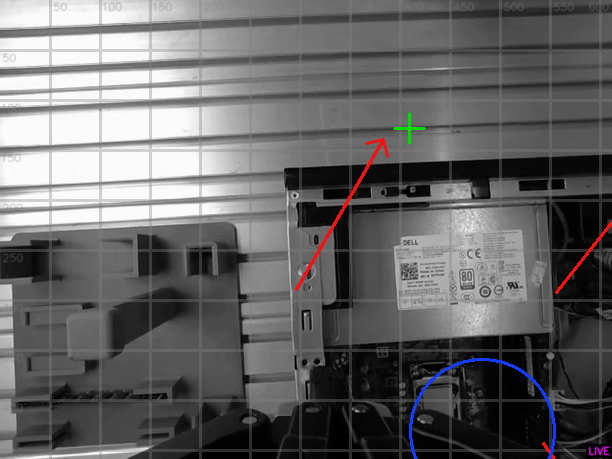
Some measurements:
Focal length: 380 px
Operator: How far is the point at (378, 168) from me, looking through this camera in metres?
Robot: 0.210
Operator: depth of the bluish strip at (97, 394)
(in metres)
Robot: 0.355
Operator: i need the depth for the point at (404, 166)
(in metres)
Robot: 0.210
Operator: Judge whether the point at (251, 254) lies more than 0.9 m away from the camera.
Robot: No
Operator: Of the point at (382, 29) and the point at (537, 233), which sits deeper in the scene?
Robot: point at (382, 29)
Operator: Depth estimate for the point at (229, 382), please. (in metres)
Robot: 0.366
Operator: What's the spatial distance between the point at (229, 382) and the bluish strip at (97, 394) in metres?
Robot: 0.124
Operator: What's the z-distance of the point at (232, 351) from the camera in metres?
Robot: 0.368
